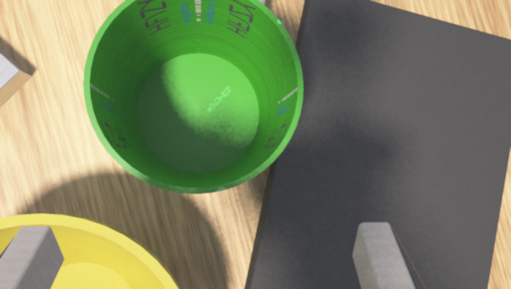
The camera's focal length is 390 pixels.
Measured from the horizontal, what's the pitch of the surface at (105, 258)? About 52 deg
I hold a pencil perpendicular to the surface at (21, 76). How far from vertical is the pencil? About 90 deg
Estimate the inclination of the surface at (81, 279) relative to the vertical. About 90 deg
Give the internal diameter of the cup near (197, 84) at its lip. About 8.7 cm
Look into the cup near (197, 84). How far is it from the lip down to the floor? About 9.3 cm
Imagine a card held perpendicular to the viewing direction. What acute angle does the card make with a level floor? About 8 deg
